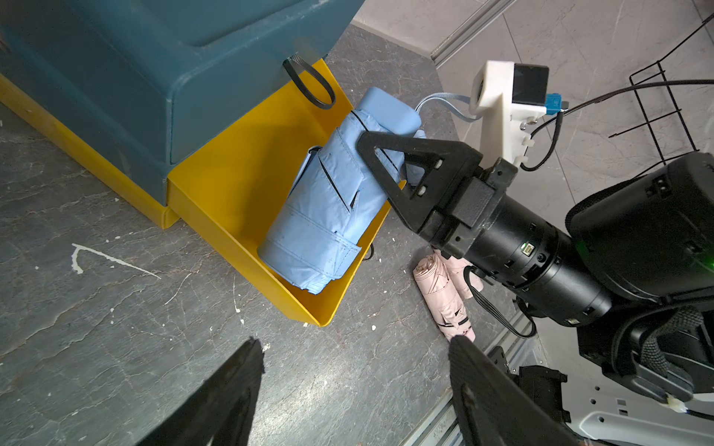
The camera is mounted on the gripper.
1. For the light blue folded fabric umbrella at (x=321, y=216), what's the left/right correction for the gripper? Report lengths in millimeters. A rough figure will do. Format: JSON Positive means right.
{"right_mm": -27}
2. Does the TCP fall short of the light blue folded fabric umbrella at (x=321, y=216) after 300 mm along its heading? Format: JSON
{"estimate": false}
